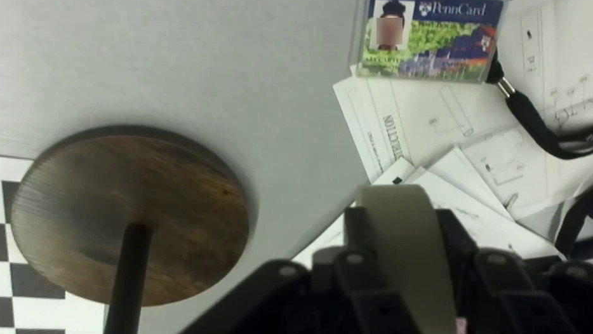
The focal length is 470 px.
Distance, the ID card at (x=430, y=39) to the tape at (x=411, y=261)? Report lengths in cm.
19.4 centimeters.

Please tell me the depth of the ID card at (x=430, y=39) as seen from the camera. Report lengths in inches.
12.0 inches.

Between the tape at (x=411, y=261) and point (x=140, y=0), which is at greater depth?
Point (x=140, y=0).

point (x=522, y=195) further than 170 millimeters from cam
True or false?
True.

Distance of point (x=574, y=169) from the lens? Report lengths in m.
0.403 meters.

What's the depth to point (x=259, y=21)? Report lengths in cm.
29.5 centimeters.

